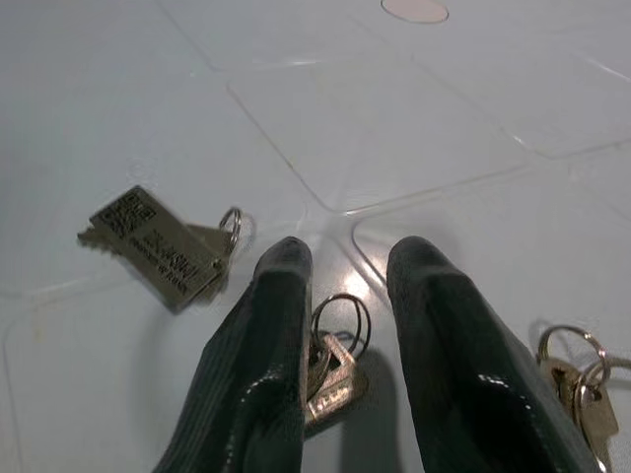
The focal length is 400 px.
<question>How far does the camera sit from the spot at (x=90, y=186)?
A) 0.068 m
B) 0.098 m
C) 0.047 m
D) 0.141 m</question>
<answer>D</answer>
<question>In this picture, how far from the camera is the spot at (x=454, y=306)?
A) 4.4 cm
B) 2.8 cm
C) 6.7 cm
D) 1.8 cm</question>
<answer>C</answer>
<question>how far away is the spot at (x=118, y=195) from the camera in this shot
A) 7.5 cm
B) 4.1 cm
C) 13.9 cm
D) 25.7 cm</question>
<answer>C</answer>
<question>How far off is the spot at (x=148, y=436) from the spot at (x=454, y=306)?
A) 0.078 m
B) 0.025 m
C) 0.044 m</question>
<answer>A</answer>
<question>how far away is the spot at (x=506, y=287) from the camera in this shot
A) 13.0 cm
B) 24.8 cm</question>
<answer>A</answer>
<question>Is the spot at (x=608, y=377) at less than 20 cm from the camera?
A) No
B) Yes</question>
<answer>B</answer>
